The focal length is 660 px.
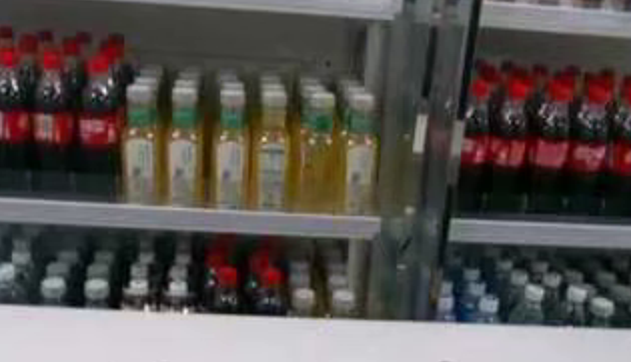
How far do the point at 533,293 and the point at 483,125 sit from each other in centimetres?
31.7

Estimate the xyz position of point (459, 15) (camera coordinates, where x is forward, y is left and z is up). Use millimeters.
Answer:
(952, -199, 230)

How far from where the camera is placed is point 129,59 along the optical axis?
51.53 inches

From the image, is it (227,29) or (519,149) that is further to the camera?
(227,29)

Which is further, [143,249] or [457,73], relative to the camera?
[143,249]

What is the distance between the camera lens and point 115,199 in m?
1.073

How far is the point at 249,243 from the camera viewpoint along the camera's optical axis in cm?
126.3

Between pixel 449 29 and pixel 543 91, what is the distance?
310mm

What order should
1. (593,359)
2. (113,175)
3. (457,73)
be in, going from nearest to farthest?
(593,359) < (457,73) < (113,175)

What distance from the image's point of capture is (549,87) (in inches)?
46.14

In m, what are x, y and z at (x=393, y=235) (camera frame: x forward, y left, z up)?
(1.073, -0.124, -0.088)

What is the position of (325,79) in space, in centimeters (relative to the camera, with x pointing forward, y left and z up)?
(125.7, -1.6, 19.0)

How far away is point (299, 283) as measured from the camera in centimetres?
119.9

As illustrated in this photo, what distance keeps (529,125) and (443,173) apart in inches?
10.33

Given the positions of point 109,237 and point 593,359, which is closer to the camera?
point 593,359

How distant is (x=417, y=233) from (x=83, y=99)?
563 millimetres

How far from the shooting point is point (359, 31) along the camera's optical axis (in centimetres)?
140.7

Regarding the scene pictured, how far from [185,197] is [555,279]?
71.0 centimetres

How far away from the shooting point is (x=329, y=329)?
567mm

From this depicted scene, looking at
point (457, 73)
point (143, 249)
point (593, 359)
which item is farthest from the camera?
point (143, 249)

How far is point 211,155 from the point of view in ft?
3.581

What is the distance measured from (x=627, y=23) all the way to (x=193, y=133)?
724 millimetres

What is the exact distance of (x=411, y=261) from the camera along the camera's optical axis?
3.373 feet
